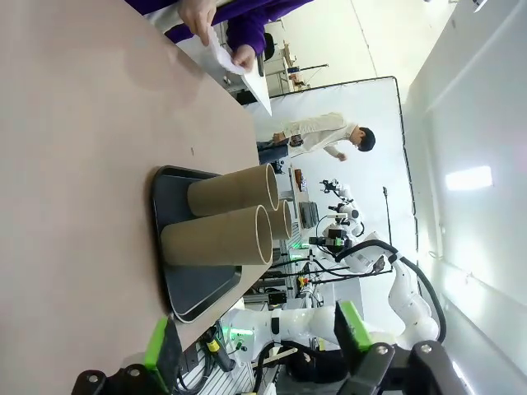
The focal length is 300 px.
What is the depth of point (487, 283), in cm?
214.7
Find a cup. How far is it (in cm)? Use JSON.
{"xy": [235, 238], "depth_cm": 38.5}
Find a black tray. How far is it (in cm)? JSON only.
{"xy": [193, 287], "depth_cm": 51.0}
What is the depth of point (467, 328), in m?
2.43
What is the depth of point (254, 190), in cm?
48.6
